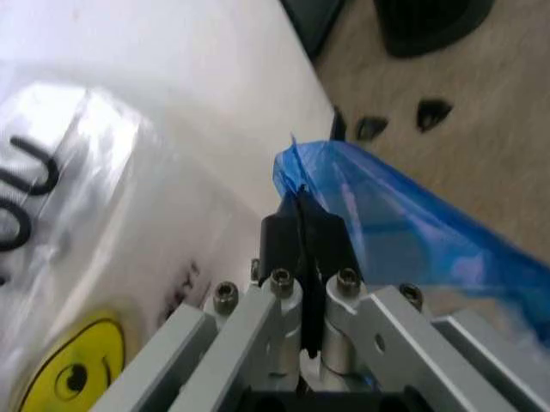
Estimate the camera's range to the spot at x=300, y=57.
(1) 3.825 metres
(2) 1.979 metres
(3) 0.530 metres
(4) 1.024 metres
3
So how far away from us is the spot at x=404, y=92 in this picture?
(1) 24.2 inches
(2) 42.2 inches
1
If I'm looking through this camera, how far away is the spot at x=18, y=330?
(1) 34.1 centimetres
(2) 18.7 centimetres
2
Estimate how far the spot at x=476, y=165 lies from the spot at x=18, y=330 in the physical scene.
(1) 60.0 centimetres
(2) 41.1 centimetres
1
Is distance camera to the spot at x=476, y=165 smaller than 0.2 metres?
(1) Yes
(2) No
2
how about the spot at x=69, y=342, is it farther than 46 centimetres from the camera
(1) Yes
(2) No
2
